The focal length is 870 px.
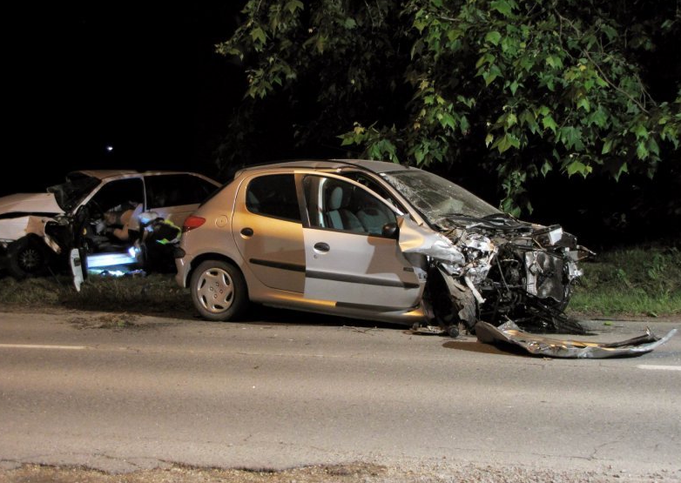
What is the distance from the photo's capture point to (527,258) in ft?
26.6

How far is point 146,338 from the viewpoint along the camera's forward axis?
29.1ft

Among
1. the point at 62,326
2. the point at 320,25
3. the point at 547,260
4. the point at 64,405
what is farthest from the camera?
the point at 320,25

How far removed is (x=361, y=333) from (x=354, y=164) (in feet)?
5.95

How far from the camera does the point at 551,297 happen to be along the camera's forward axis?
322 inches

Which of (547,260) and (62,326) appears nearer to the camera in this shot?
(547,260)

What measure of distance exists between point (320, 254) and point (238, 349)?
1.31 meters

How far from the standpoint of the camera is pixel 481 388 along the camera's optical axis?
6589 millimetres

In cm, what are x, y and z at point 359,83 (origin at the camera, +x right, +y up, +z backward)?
(28, 233, -1285)

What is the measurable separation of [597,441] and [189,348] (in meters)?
4.22

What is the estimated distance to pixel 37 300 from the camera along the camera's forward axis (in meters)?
11.5

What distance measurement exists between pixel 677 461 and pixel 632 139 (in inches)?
251

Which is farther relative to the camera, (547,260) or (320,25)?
(320,25)

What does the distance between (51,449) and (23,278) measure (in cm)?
793

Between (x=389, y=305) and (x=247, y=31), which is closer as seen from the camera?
(x=389, y=305)

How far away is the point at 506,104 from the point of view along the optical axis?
10.8m

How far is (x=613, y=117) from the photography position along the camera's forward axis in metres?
10.8

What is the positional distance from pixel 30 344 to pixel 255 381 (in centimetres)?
291

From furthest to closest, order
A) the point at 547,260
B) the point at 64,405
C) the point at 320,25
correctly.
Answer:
the point at 320,25 > the point at 547,260 > the point at 64,405

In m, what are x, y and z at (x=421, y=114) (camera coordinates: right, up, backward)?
(1.04, 1.64, -11.21)

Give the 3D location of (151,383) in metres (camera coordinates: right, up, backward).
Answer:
(-1.52, -1.14, -6.98)

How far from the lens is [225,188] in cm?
961

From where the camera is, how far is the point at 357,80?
506 inches
